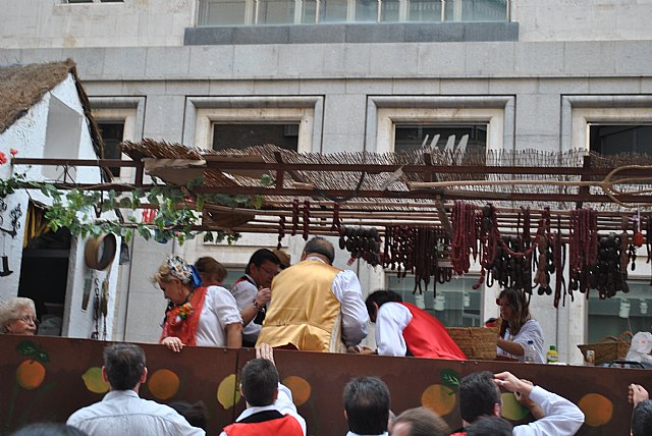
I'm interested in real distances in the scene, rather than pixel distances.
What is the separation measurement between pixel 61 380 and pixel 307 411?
177 centimetres

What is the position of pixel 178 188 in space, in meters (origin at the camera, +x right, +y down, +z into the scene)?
(-1.22, -0.24, 7.18)

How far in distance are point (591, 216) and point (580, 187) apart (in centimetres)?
37

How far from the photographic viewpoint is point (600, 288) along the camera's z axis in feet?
26.0

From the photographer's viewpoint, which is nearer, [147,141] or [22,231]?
[147,141]

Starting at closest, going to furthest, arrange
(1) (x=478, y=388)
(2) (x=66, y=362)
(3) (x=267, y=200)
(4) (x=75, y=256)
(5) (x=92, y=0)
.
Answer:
(1) (x=478, y=388) → (2) (x=66, y=362) → (3) (x=267, y=200) → (4) (x=75, y=256) → (5) (x=92, y=0)

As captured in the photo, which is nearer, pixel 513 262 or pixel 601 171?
pixel 601 171

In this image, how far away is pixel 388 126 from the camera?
13.8m

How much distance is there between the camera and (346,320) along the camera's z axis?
21.1 ft

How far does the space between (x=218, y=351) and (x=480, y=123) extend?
8.68 meters

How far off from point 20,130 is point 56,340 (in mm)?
3050

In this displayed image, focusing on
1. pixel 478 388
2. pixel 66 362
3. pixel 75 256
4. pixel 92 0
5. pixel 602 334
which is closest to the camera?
pixel 478 388

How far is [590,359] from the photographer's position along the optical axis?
785 cm

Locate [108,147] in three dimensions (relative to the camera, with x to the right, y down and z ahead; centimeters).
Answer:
(-371, -121, 1482)

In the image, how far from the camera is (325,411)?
573cm

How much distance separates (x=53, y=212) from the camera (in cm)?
795

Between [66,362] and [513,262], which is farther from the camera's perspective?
[513,262]

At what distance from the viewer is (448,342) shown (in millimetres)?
6434

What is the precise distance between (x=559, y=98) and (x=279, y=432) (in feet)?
32.0

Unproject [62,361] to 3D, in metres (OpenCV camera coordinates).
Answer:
(-1.86, 1.01, 6.13)

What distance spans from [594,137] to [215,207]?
301 inches

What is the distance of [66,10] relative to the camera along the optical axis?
15.3 m

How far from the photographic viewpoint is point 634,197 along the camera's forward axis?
21.4 ft
